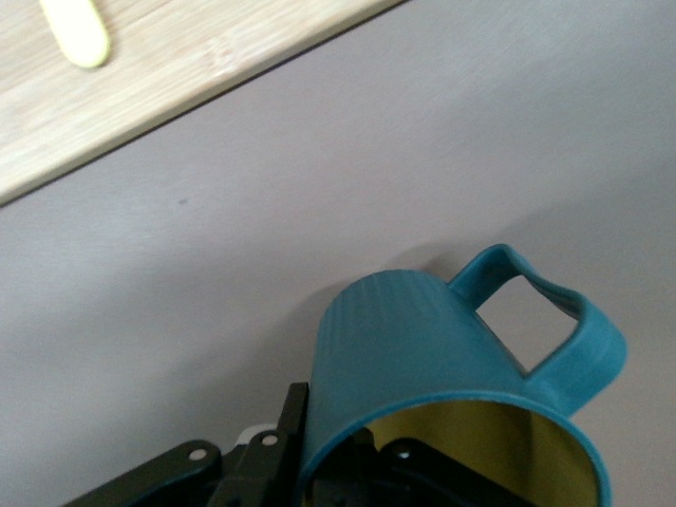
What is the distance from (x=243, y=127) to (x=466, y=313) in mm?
144

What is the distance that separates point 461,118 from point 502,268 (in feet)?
0.258

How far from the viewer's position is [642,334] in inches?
8.82

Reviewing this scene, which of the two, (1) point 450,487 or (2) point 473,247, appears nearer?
(1) point 450,487

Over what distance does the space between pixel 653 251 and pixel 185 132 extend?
0.838ft

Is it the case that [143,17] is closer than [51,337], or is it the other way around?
[143,17]

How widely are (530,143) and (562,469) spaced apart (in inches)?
5.89

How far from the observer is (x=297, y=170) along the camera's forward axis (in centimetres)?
21.7

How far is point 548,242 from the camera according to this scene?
8.54 inches

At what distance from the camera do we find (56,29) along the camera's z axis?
0.601ft

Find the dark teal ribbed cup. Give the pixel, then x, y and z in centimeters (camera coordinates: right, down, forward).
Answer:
[424, 350], at (2.4, 2.7, 11.8)

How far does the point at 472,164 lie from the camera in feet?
0.693

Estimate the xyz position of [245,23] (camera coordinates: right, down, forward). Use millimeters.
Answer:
(-44, -107, 187)

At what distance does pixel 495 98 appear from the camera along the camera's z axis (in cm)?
20.4

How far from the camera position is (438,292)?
0.173 meters

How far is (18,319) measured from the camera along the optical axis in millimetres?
242

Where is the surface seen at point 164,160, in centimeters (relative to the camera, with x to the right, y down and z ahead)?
(-9.4, -5.1, 21.8)
